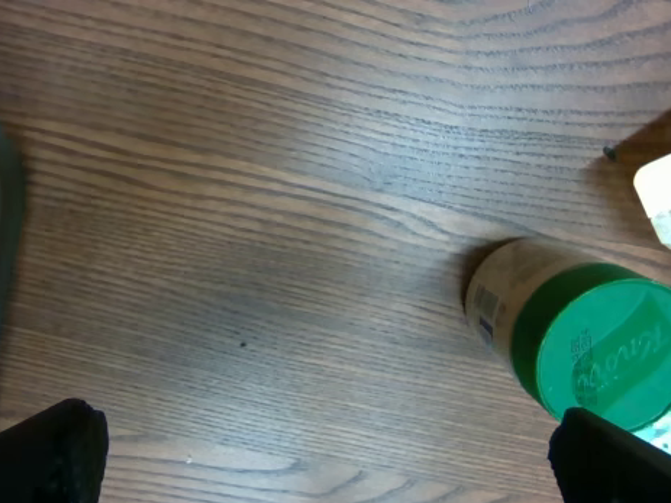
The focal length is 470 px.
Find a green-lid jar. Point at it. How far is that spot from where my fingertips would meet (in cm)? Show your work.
Where the fingertips would meet: at (320, 428), depth ~ 9.5 cm
Green-lid jar: at (592, 331), depth ~ 17.6 cm
Ahead = object depth - fingertip depth = 17.6 - 9.5 = 8.1 cm
Right of the fingertips ~ 10.2 cm
Down from the fingertips ~ -0.8 cm
Distance = sqrt(ahead**2 + right**2 + down**2) = sqrt(8.1**2 + 10.2**2 + (-0.8)**2) = 13.0 cm
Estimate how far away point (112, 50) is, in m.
0.224
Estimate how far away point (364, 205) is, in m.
0.245
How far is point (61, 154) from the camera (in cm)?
23.3
